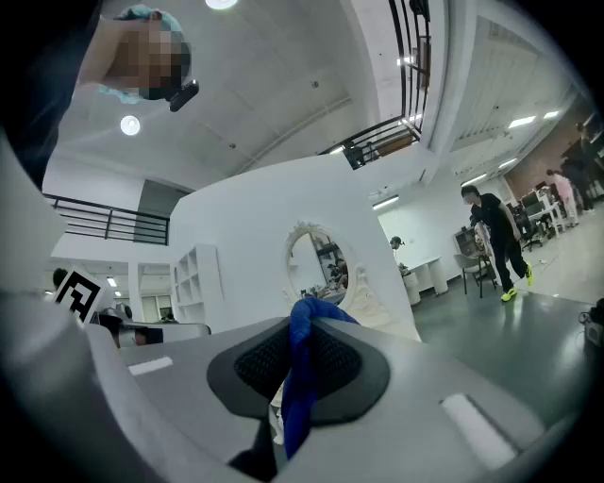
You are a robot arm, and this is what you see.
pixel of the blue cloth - (299, 372)
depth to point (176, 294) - 1.98 m
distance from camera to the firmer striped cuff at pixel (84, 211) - no firmer striped cuff in view
